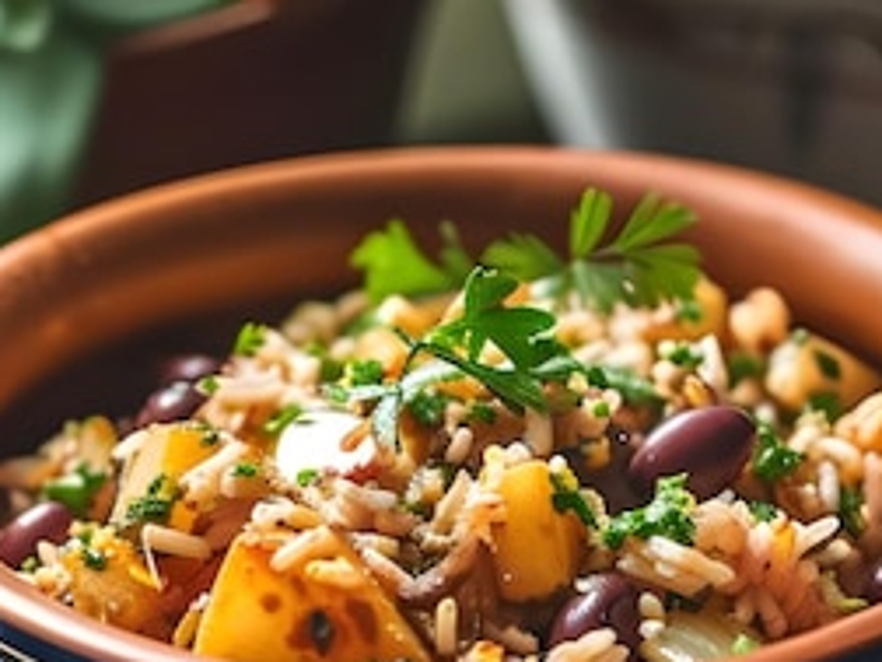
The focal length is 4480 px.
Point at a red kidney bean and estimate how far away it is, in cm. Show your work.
Pixel: (694, 450)
Endpoints: (631, 474), (754, 429)
Span in pixels = √((754 - 631)² + (474 - 429)²) = 131 px
True span ≈ 2.0 cm
Distance from the camera = focal length · true span / span in pixels = 4480 · 2.0 / 131 = 68.4 cm
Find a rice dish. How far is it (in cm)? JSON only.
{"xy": [502, 474], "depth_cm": 67.2}
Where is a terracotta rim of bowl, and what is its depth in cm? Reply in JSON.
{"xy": [348, 201], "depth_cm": 76.4}
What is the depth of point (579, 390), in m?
0.70
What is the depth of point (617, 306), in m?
0.74
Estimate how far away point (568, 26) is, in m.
0.89
